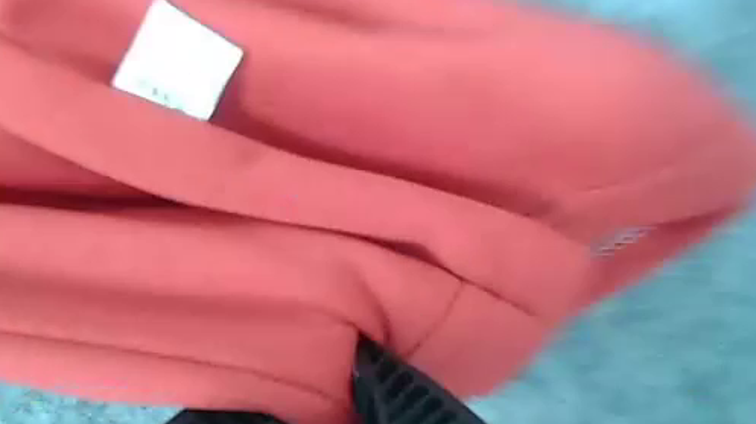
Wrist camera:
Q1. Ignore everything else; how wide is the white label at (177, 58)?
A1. Around 1.7 centimeters, I'd say.

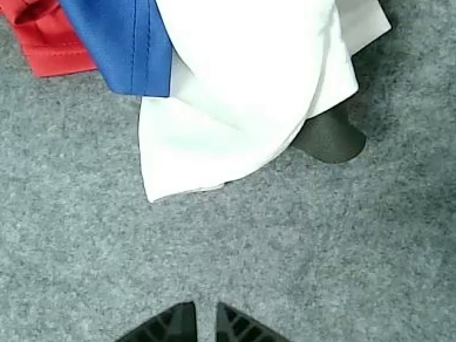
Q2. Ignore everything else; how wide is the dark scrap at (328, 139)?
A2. Around 2.1 centimeters, I'd say.

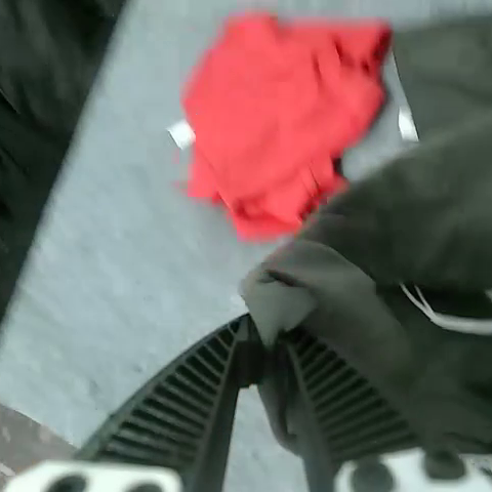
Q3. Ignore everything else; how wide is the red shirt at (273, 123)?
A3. Around 13.6 centimeters, I'd say.

